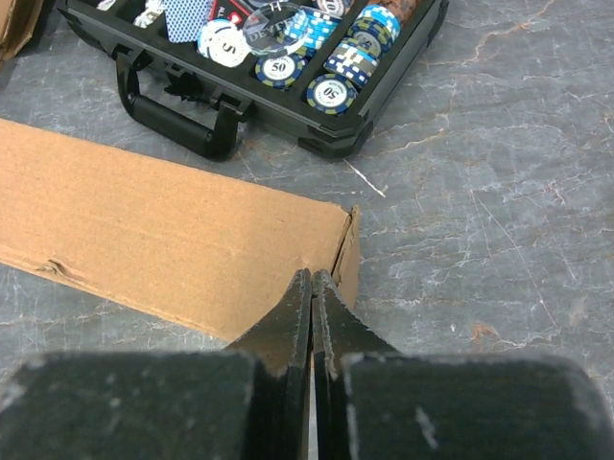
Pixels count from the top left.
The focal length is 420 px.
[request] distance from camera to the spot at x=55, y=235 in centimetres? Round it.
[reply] Close to 17 centimeters.
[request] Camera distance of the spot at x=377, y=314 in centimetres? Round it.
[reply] 33 centimeters, roughly.
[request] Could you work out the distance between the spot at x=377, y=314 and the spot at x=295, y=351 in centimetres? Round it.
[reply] Straight line: 26 centimeters.
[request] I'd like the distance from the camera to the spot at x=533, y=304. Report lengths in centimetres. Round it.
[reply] The camera is 32 centimeters from the spot at x=533, y=304.
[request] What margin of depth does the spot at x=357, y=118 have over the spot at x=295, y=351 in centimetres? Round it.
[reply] Looks like 25 centimeters.
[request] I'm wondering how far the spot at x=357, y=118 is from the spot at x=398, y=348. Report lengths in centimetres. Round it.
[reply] The distance is about 18 centimeters.
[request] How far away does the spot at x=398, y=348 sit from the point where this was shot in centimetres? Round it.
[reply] 32 centimeters from the camera.
